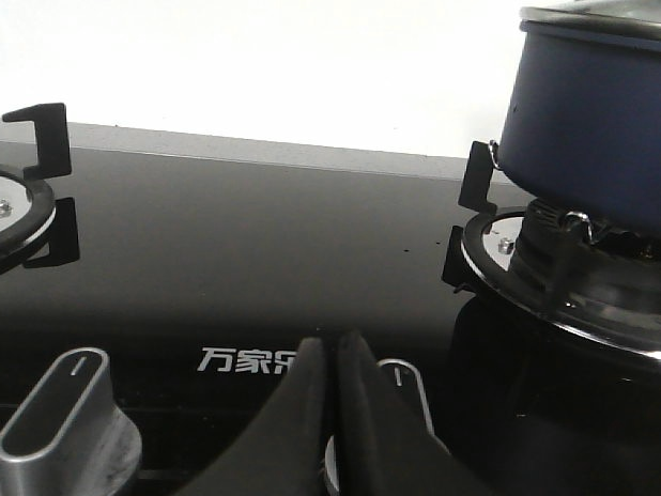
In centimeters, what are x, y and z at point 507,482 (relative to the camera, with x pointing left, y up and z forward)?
(-6.3, -8.4, 19.4)

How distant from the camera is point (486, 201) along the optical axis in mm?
389

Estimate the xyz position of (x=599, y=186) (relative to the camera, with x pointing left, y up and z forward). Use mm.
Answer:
(-127, 29, 248)

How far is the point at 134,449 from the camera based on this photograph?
16.9 cm

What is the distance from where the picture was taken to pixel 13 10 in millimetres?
486

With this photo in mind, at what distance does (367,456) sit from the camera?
0.212 ft

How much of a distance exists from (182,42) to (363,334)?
1.239ft

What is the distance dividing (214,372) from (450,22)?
0.428m

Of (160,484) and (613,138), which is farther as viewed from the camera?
(613,138)

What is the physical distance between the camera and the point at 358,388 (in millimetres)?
83

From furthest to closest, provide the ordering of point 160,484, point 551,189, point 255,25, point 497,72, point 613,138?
point 497,72 > point 255,25 > point 551,189 > point 613,138 > point 160,484

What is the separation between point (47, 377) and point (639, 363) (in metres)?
0.257

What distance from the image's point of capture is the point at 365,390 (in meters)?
0.082

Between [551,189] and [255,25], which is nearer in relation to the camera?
[551,189]

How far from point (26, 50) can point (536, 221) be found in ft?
1.596

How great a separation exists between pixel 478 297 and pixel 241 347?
141 millimetres

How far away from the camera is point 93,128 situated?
20.64 inches

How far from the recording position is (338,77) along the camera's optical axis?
531 mm

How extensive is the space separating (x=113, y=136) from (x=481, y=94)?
0.372m

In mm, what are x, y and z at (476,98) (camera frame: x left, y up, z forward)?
(-153, 156, 547)

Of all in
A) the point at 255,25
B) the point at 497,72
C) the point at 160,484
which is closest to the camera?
the point at 160,484

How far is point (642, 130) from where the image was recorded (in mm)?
231
